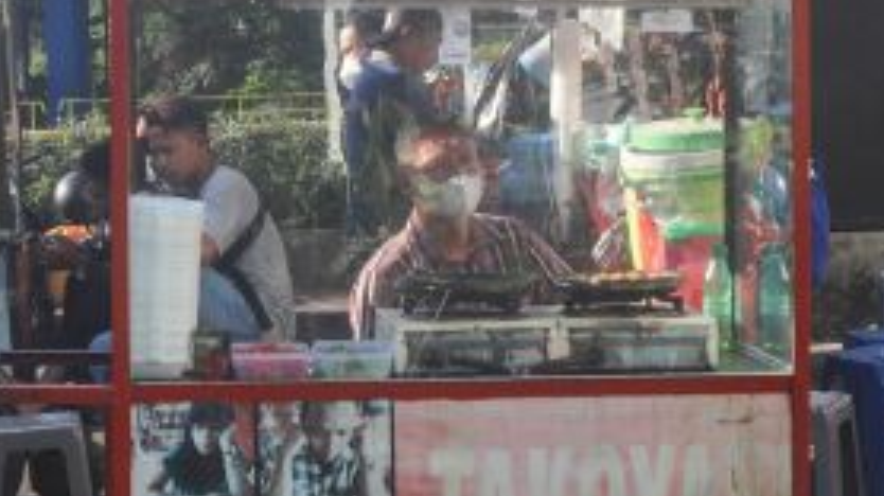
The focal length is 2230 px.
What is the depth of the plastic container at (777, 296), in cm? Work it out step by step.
Edges: (775, 245), (775, 358)
True size ≈ 27.6 cm
Size in pixels = 358 - 245 = 113 px
Distance from the camera = focal length · true size / size in pixels = 2230 · 27.6 / 113 = 544.7 cm
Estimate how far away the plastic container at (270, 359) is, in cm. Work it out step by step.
Edges: (230, 361), (310, 361)
True size ≈ 18.4 cm
Size in pixels = 310 - 230 = 80 px
Distance from the camera = focal length · true size / size in pixels = 2230 · 18.4 / 80 = 512.9 cm
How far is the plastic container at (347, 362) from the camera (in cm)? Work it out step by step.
Edges: (310, 359), (394, 359)
True size ≈ 19.1 cm
Size in pixels = 394 - 310 = 84 px
Distance from the camera = focal length · true size / size in pixels = 2230 · 19.1 / 84 = 507.1 cm
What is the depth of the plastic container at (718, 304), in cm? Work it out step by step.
Edges: (716, 254), (722, 356)
True size ≈ 25.9 cm
Size in pixels = √((722 - 716)² + (356 - 254)²) = 102 px
Distance from the camera = focal length · true size / size in pixels = 2230 · 25.9 / 102 = 566.2 cm
